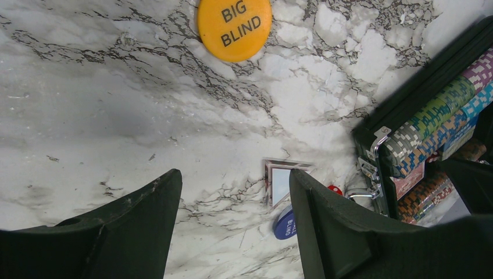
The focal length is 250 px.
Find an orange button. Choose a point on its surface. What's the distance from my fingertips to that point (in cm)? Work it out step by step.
Where the fingertips would meet: at (236, 174), depth ≈ 14.9 cm
Orange button: at (234, 26), depth ≈ 15.1 cm
Ahead = object depth - fingertip depth = 15.1 - 14.9 = 0.2 cm
Right of the fingertips ≈ -0.1 cm
Down from the fingertips ≈ -8.9 cm
Total distance = sqrt(ahead^2 + right^2 + down^2) = sqrt(0.2^2 + (-0.1)^2 + (-8.9)^2) = 8.9 cm
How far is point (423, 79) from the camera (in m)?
0.26
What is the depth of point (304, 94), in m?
0.21
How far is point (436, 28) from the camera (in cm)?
25.1
